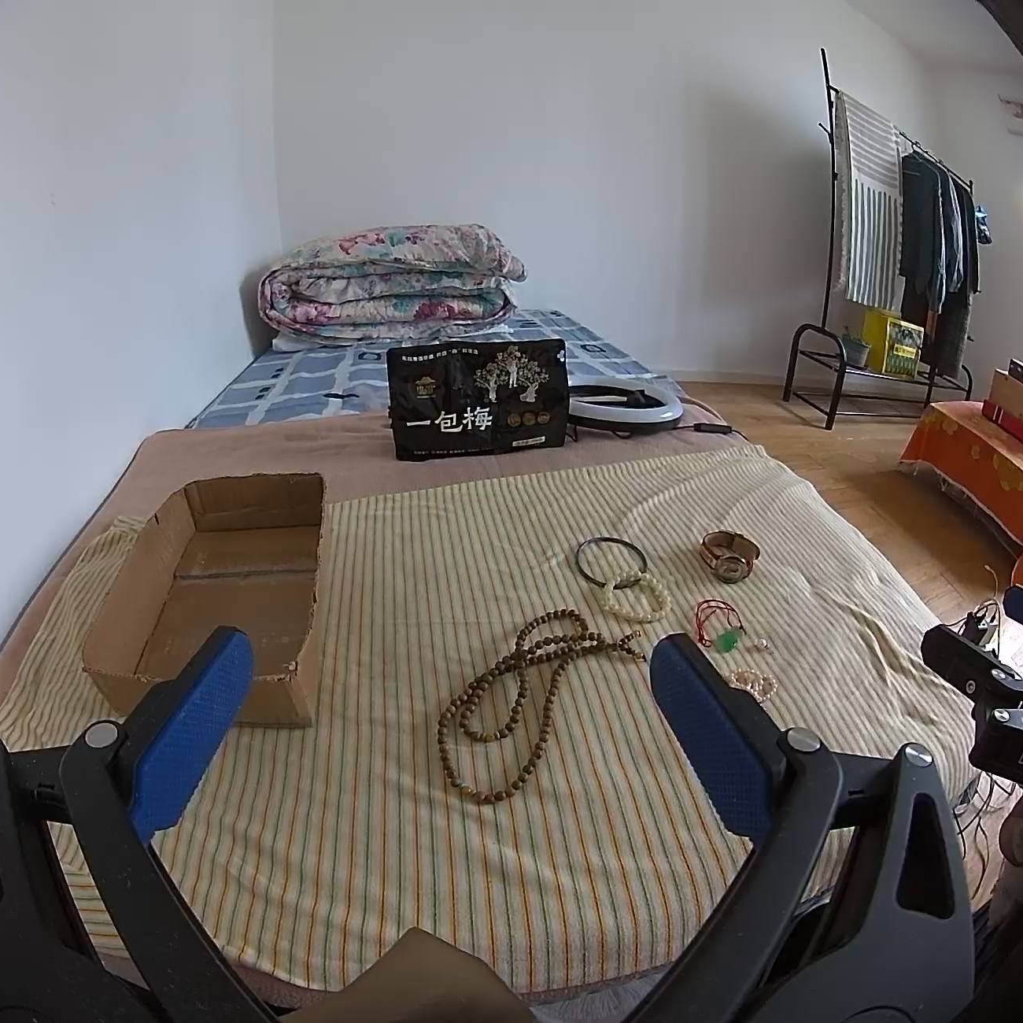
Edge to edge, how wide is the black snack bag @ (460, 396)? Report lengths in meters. 0.15 meters
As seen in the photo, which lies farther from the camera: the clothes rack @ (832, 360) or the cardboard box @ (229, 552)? The clothes rack
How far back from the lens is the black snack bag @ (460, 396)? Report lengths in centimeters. 61 centimeters
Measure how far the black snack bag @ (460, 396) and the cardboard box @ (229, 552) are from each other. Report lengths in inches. 13 inches
